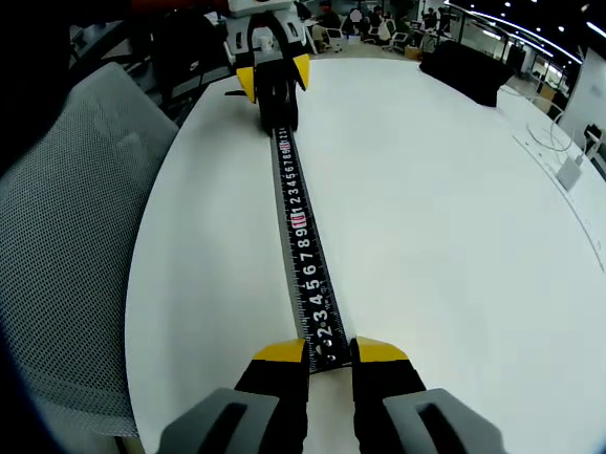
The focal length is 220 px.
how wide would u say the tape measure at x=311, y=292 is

Around 27 millimeters.

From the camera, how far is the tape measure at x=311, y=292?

Around 135 millimeters.

